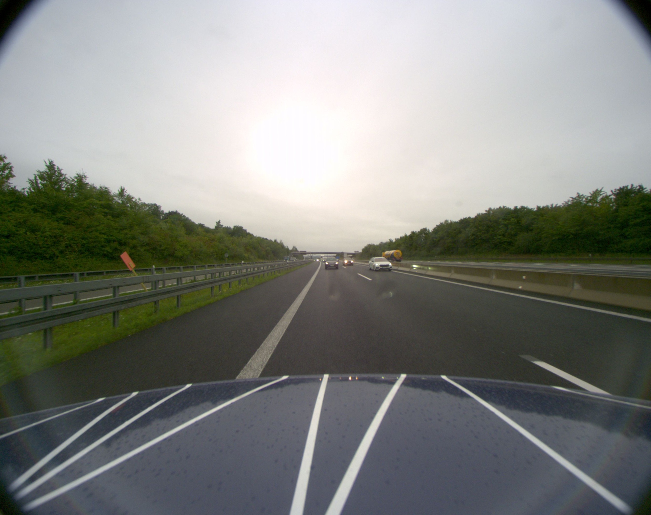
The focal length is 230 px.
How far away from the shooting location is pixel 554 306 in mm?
6952

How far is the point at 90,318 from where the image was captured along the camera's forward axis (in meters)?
4.64

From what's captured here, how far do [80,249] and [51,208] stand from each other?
4.22 m

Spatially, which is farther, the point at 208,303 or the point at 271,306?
the point at 208,303

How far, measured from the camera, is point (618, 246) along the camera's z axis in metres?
33.1

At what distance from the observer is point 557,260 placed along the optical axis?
3965 cm

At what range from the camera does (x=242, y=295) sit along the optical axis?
10850 millimetres

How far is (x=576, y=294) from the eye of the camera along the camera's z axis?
23.6ft

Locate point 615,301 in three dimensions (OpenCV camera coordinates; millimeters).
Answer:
(7844, 1109, 6198)

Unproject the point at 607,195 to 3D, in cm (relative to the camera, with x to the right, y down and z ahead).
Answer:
(4731, -1080, 3855)

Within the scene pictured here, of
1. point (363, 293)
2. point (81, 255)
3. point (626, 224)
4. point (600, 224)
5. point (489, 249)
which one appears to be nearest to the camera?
point (363, 293)

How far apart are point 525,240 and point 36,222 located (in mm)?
68330

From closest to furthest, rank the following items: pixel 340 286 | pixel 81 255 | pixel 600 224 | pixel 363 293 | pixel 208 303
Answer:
pixel 208 303 < pixel 363 293 < pixel 340 286 < pixel 81 255 < pixel 600 224

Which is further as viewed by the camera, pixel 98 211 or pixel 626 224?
pixel 626 224

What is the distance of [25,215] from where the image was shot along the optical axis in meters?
18.3

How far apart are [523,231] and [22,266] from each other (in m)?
72.9

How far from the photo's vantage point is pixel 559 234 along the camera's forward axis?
4140 cm

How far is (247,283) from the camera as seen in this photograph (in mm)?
14691

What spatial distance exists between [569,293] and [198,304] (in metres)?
13.0

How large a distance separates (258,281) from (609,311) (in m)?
15.2

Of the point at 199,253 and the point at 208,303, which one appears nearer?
the point at 208,303

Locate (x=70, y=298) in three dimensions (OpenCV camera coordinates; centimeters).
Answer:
(-496, 73, 442)

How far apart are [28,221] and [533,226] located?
245 ft
